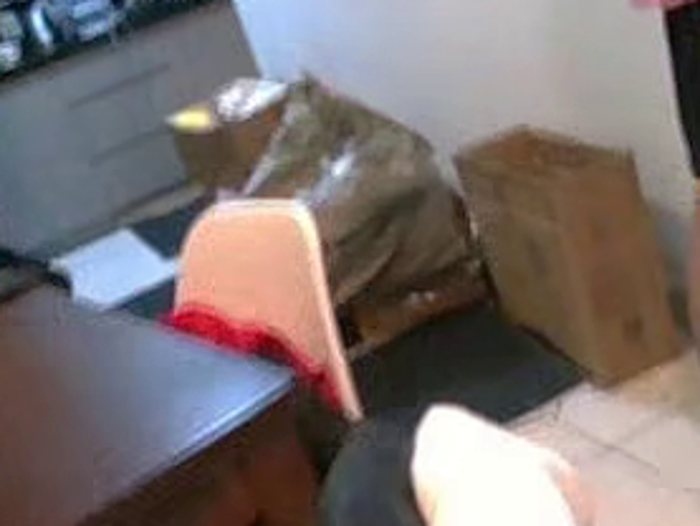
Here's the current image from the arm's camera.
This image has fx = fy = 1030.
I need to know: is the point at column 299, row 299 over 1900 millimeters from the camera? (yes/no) no
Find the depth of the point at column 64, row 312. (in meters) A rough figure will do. The camera is 1.00 meters from the point at column 64, row 312.
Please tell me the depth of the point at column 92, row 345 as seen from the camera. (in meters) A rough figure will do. 0.89 meters or so.
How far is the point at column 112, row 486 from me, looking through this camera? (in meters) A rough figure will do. Roughly 0.60 meters.
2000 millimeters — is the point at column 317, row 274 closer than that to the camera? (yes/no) yes
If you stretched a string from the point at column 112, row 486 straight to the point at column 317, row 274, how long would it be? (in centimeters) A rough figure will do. Around 35 centimeters.
